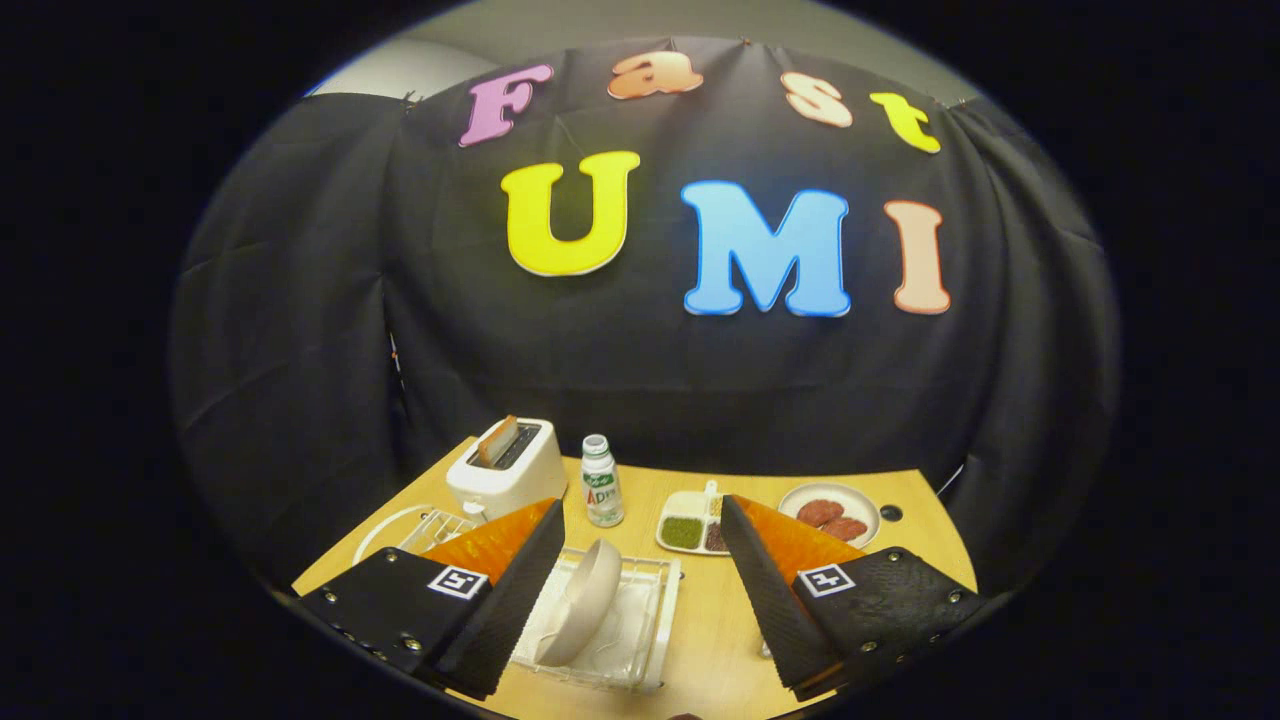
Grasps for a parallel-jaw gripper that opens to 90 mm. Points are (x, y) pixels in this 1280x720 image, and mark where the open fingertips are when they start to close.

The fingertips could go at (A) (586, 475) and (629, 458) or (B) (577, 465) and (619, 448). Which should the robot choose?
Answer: B

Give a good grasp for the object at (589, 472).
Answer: [[574, 450], [618, 464]]

